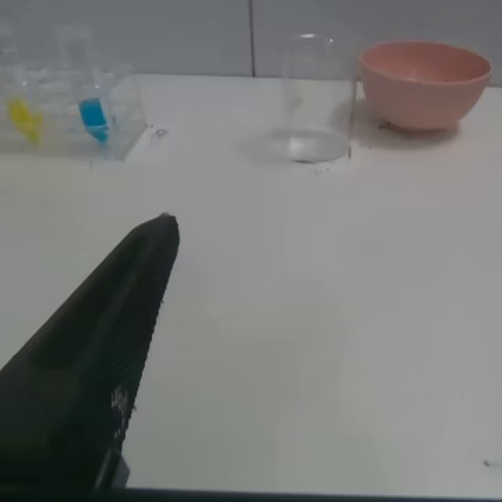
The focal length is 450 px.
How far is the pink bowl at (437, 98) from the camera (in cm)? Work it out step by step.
True size ≈ 12.6 cm
Opposite edges: (363, 86), (484, 86)
Size in the image = 484 − 363 = 121 px
Depth = focal length × true size ÷ size in the image = 450 × 12.6 ÷ 121 = 46.9 cm
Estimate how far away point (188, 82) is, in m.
0.644
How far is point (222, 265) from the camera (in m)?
0.349
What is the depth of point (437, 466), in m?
0.235
